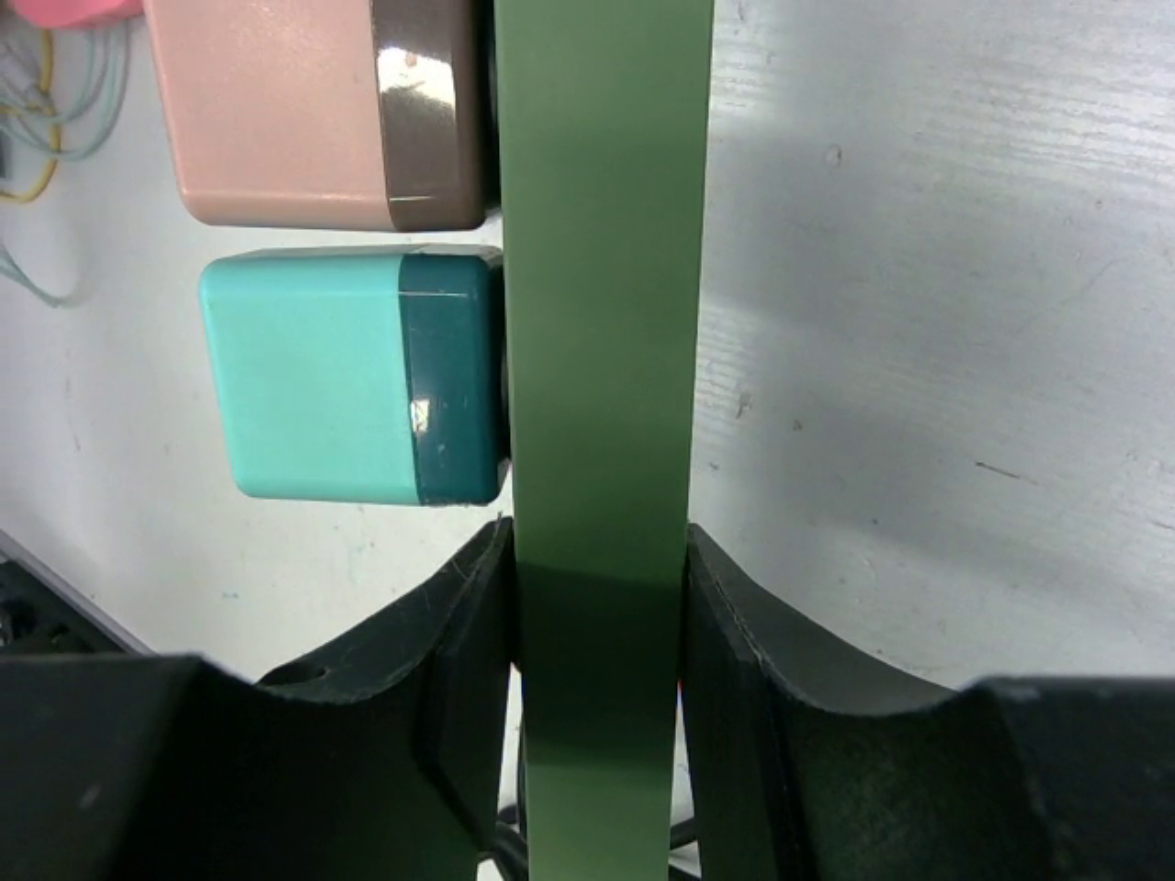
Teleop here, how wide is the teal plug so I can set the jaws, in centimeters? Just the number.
4.5
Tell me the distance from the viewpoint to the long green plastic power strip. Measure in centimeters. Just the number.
9.1
